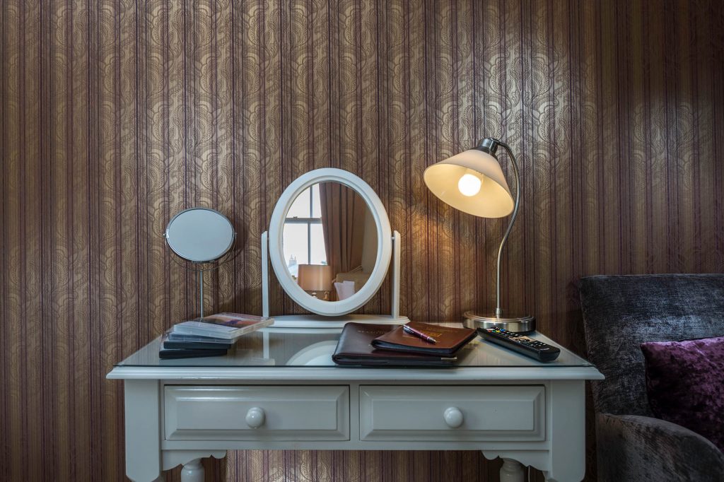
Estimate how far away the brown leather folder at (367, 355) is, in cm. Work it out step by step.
Opposite edges: (332, 354), (456, 357)
Actual span parallel to the image plane ~ 31.1 cm
Span in pixels = sqrt((456 - 332)**2 + (357 - 354)**2) = 124 px
Focal length ~ 450 px
Depth = focal length * actual span / span in pixels = 450 * 31.1 / 124 = 112.9 cm
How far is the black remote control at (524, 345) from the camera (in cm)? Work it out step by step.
Opposite edges: (478, 328), (557, 358)
Actual span parallel to the image plane ~ 23.5 cm
Span in pixels = sqrt((557 - 478)**2 + (358 - 328)**2) = 85 px
Depth = focal length * actual span / span in pixels = 450 * 23.5 / 85 = 124.4 cm
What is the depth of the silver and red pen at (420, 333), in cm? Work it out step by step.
Opposite edges: (402, 326), (436, 342)
Actual span parallel to the image plane ~ 10.1 cm
Span in pixels = sqrt((436 - 402)**2 + (342 - 326)**2) = 38 px
Depth = focal length * actual span / span in pixels = 450 * 10.1 / 38 = 119.6 cm
